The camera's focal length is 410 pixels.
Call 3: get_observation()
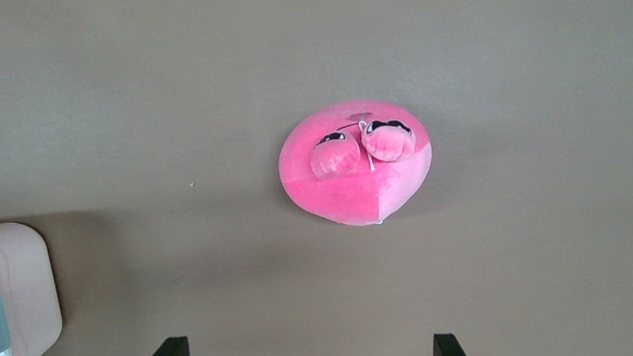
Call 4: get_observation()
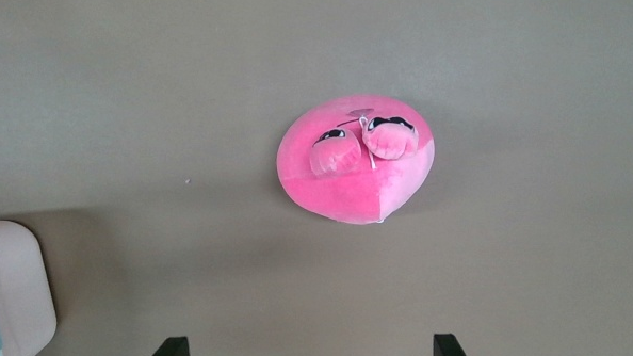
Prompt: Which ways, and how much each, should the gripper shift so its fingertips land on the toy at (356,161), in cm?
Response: right: 2.9 centimetres, up: 6.2 centimetres and forward: 23.3 centimetres

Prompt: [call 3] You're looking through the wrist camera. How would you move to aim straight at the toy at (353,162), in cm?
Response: right: 2.7 centimetres and up: 6.1 centimetres

